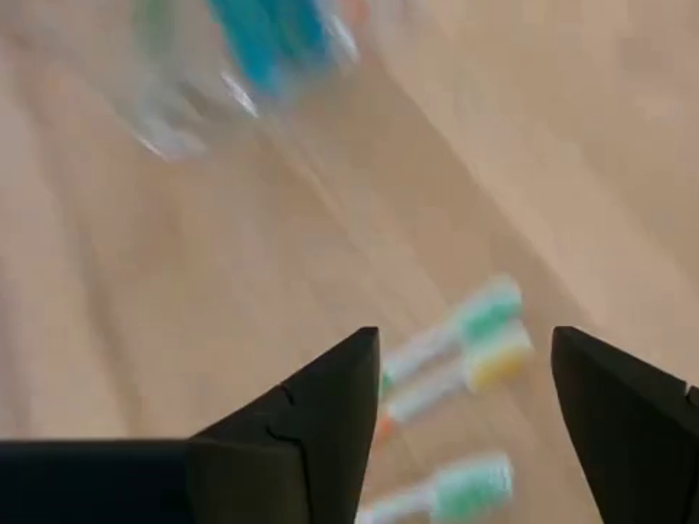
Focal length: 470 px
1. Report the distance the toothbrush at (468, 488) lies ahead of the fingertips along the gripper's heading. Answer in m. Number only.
0.040
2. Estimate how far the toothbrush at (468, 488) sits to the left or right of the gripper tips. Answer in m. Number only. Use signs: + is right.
0.007
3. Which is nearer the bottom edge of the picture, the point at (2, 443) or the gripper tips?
the point at (2, 443)
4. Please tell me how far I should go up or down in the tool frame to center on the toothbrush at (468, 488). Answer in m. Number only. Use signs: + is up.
-0.085
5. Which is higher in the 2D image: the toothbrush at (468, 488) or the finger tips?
the finger tips
